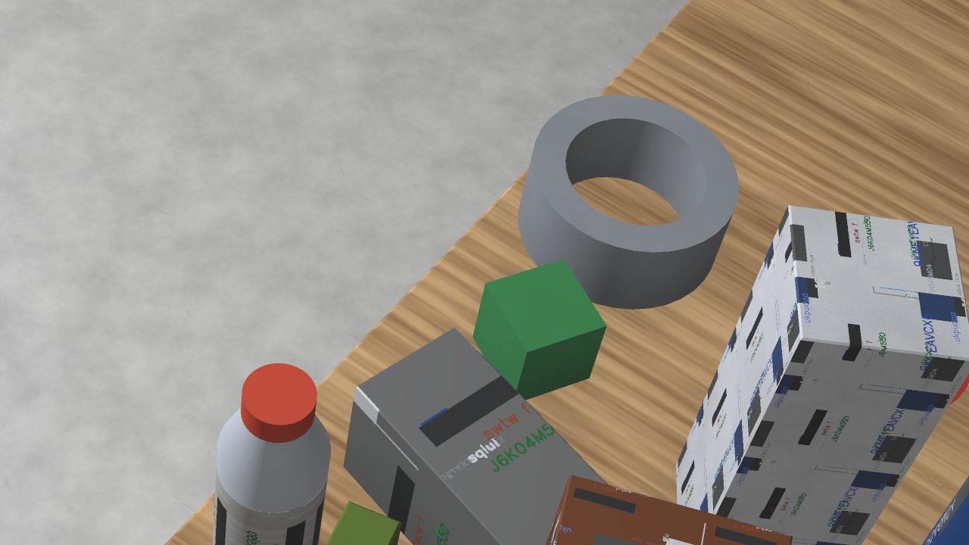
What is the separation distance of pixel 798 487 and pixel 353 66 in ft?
4.85

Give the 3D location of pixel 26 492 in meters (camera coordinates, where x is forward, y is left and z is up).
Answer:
(1.706, 0.454, -0.218)

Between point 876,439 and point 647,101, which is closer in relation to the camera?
point 876,439

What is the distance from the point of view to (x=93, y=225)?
1.93m

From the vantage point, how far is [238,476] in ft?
2.31

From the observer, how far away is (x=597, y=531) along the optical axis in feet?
2.05

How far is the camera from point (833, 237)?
27.24 inches

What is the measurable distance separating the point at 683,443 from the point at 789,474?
136 mm

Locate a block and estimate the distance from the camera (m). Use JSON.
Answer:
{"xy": [539, 329], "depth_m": 0.837}

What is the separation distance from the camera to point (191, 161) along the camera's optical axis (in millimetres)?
2008

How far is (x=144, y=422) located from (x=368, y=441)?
3.395 ft

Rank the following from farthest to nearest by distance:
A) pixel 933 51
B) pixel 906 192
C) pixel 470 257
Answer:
pixel 933 51 > pixel 906 192 > pixel 470 257

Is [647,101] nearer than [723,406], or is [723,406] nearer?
[723,406]

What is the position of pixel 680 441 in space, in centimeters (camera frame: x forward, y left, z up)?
(86.3, -9.8, -8.5)

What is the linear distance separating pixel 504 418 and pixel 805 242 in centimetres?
16.6

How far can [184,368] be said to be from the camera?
5.991 ft

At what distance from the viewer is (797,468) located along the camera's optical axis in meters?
0.73

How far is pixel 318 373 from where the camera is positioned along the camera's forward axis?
1.85 metres
